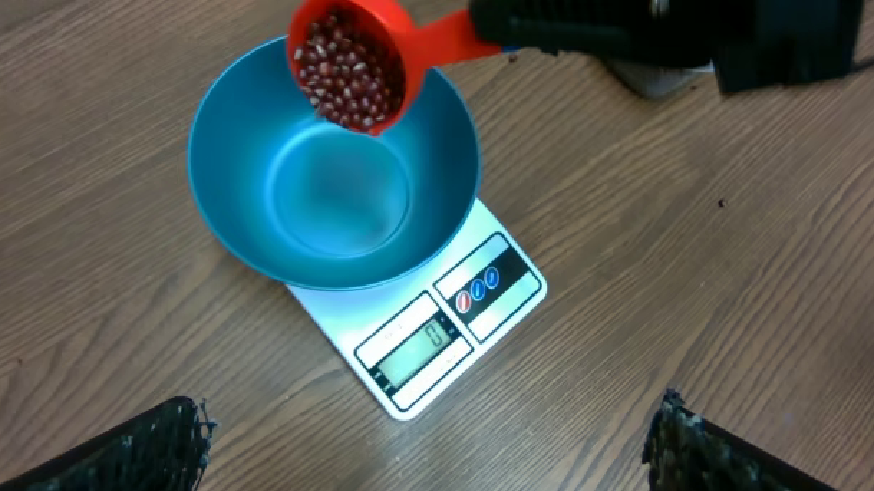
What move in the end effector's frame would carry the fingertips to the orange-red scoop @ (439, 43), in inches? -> 0.2in right, 2.7in up and 5.1in forward
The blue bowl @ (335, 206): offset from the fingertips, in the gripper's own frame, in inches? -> 2.6in left, 1.5in down and 9.3in forward
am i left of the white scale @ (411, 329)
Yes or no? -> no
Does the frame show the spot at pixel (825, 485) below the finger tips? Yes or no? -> yes
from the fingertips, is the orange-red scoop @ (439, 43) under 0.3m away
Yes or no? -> yes
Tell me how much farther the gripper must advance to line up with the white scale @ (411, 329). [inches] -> 8.0in
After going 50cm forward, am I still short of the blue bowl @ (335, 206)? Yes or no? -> no
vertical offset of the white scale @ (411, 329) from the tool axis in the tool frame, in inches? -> 4.6in down
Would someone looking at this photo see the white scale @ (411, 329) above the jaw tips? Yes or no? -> yes
